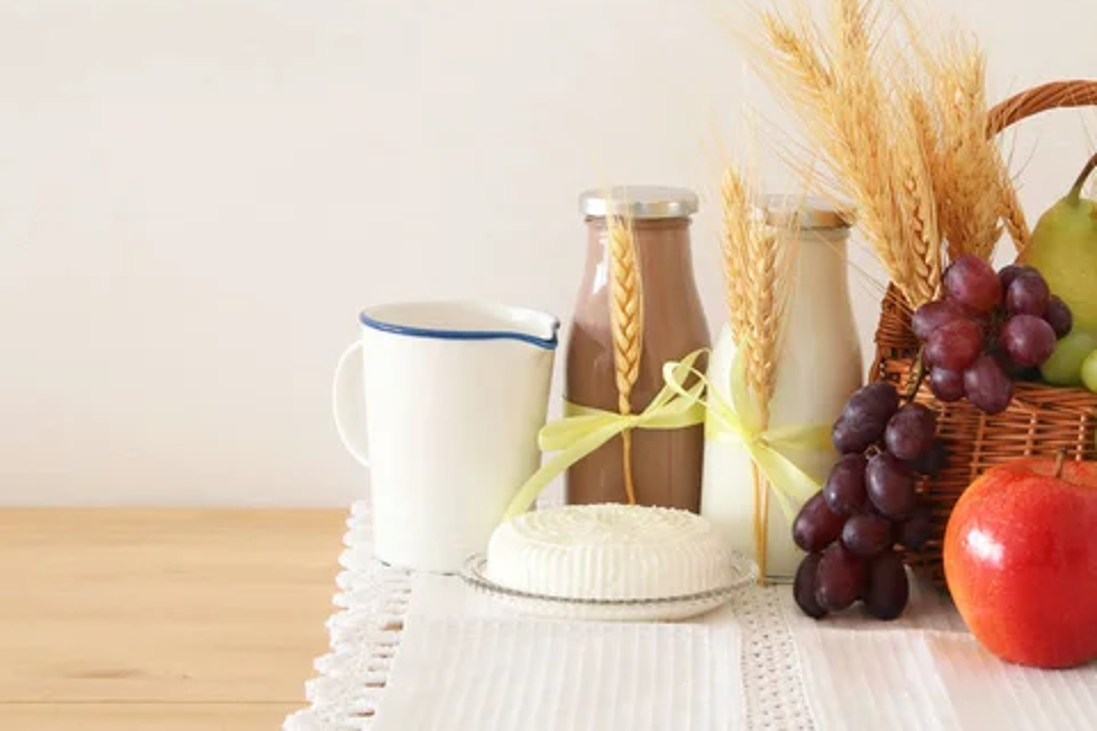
Going straight from the chocolate milk bottle at (659, 346) to the white ceramic mug at (444, 421) covers 0.1 meters.
Looking through the camera, the white ceramic mug at (444, 421) is about 1.3 meters away.
In this image, the depth of the wicker basket at (1031, 400) is roughly 1.2 meters.
The distance from the camera to the chocolate milk bottle at (659, 346) is 1.3 meters.
The depth of the glass cheese plate at (611, 604) is 1.2 meters.
The extra depth of point (449, 115) over point (1075, 270) is 0.2 meters.
